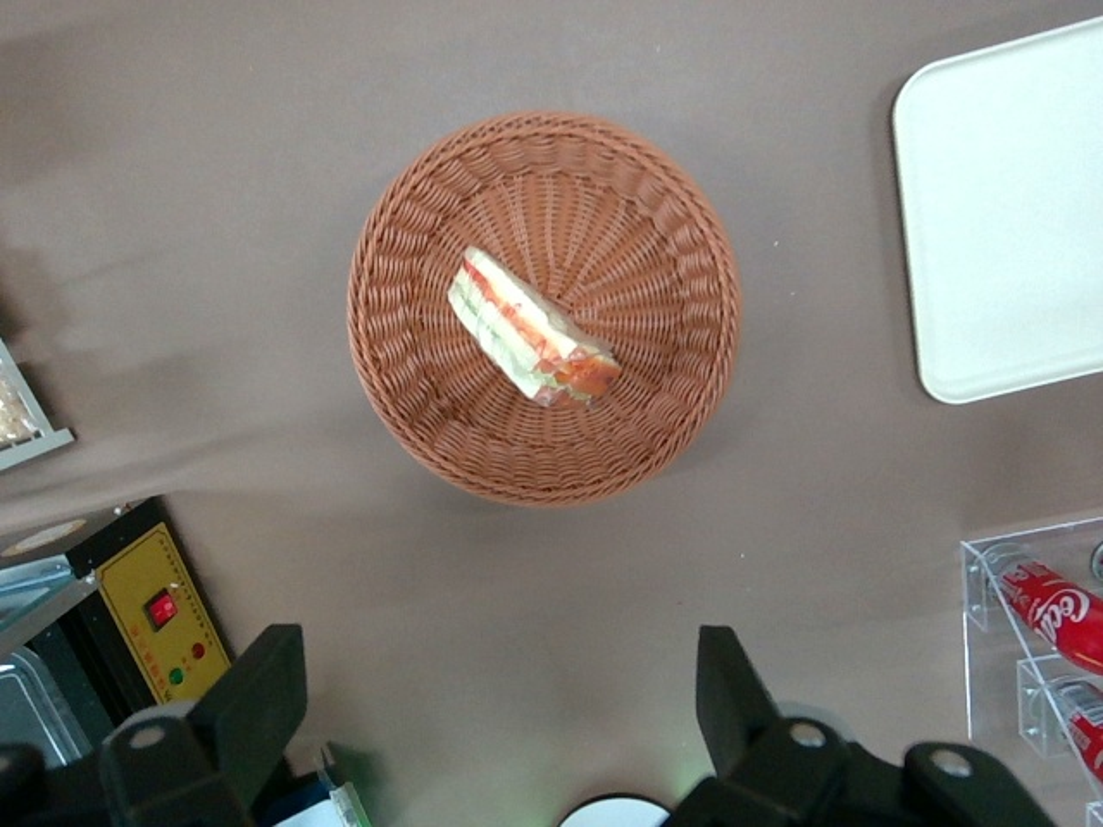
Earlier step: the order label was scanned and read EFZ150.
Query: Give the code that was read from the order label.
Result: EFZ150
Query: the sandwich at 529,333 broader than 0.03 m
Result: Yes.
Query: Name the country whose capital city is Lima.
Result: Peru
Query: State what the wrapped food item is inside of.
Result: The wrapped sandwich is in a round wicker basket.
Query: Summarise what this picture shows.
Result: A robot's black gripper fingers are seen above a grey-brown surface with a sandwich in a woven basket, a white tray, red bottles in a clear rack and a machine with a yellow panel.
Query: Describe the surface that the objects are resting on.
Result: A plain grey-brown surface
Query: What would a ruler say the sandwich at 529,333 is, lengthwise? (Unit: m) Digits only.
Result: 0.143
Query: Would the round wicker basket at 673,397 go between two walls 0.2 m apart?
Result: No.
